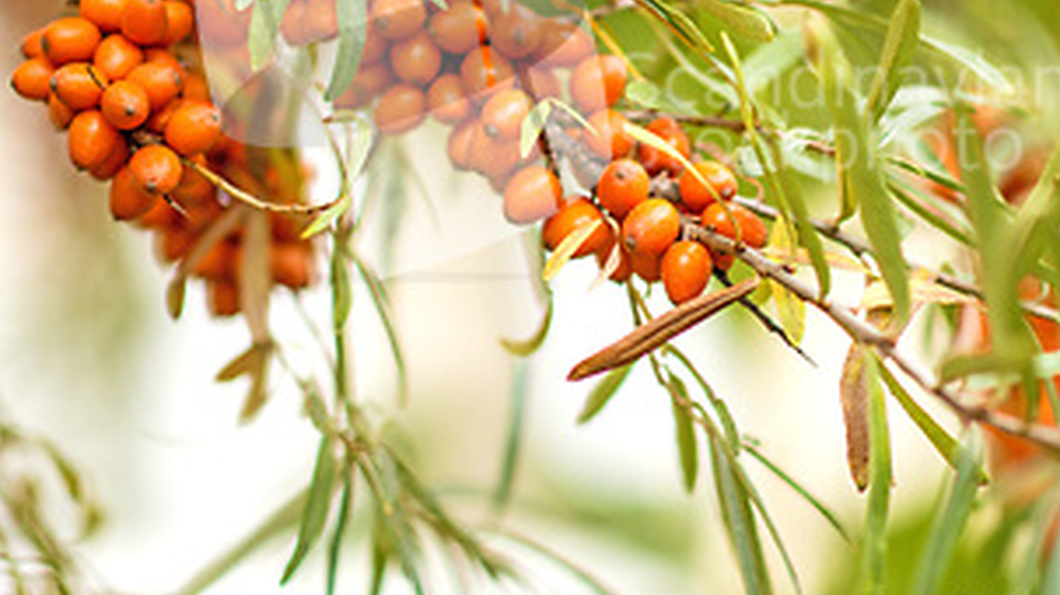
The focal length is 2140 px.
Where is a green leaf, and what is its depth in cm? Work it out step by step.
Location: (869, 190)
Edge pixels: (830, 50), (904, 327)
Apparent size = sqrt((904 - 830)^2 + (327 - 50)^2) = 287 px
Actual size ≈ 4.0 cm
Distance from the camera = focal length * actual size / apparent size = 2140 * 4.0 / 287 = 29.8 cm
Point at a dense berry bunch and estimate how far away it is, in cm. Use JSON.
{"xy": [155, 124], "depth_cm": 33.2}
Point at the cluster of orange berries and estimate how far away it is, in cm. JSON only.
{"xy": [488, 92], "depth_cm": 33.8}
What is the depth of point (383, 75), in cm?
34.1
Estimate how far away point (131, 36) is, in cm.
33.6
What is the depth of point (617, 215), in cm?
32.8
